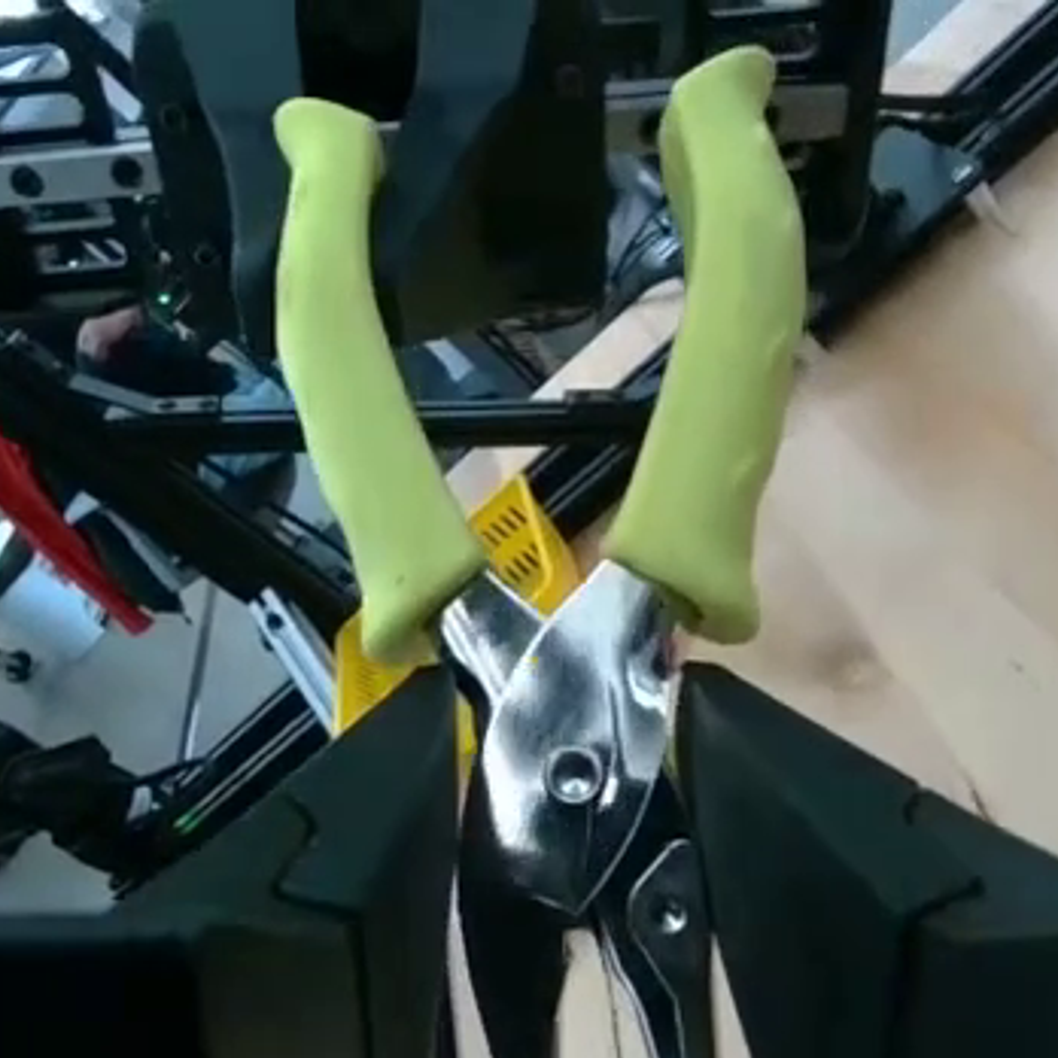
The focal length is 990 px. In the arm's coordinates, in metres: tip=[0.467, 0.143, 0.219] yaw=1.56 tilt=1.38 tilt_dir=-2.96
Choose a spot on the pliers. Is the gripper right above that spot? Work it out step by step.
Pliers: pixel (573, 855)
Spot straight below the gripper: (580, 707)
Gap right in the image: about -0.004 m
Gap up in the image: about -0.016 m
Image right, in the arm's axes = (cos(yaw), sin(yaw)) = (cos(1.56), sin(1.56)) = (0.011, 1.000)
Image up, in the arm's axes = (-sin(yaw), cos(yaw)) = (-1.000, 0.011)
Move = gap right * image right + gap up * image up = -0.004 * (0.011, 1.000) + (-0.016) * (-1.000, 0.011) = (0.016, -0.004) m
Goal = tip + move = (0.467, 0.143) + (0.016, -0.004) = (0.483, 0.139) m
Length of the move = sqrt(0.016^2 + (-0.004)^2) = 0.016 m
Lined up (within 0.02 m)? 0.016 < 0.02, so yes
